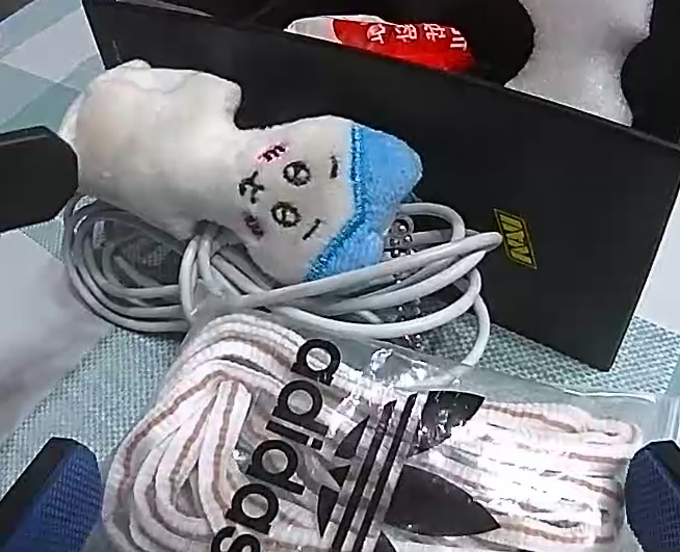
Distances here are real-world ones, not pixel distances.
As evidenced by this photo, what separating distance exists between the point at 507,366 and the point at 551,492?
6.7 cm

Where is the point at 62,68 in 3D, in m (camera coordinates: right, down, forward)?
(-0.154, -0.114, 0.315)

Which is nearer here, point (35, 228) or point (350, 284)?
point (350, 284)

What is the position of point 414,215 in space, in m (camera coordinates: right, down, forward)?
(0.018, -0.014, 0.150)

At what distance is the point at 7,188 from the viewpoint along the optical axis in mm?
98

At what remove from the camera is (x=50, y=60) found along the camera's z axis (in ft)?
1.066

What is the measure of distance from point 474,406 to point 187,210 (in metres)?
0.075

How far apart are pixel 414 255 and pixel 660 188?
0.052 meters

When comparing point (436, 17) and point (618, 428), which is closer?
point (618, 428)

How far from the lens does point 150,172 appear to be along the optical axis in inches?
5.50

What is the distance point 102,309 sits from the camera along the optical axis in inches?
7.47

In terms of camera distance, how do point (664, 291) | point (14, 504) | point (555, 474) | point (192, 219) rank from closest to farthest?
1. point (14, 504)
2. point (555, 474)
3. point (192, 219)
4. point (664, 291)

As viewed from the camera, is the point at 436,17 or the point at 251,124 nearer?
the point at 251,124

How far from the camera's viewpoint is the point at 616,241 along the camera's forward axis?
0.127m

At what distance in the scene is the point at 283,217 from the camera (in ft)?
0.424

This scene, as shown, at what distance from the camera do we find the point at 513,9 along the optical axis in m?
0.234

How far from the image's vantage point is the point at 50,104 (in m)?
0.291

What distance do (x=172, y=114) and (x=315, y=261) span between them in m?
0.049

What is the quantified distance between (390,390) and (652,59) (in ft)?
0.572

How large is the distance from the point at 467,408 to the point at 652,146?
59mm

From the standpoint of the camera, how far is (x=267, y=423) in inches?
4.31

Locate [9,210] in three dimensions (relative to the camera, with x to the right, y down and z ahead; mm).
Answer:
(-57, -11, 99)

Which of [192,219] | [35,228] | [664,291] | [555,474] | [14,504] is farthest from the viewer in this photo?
[35,228]
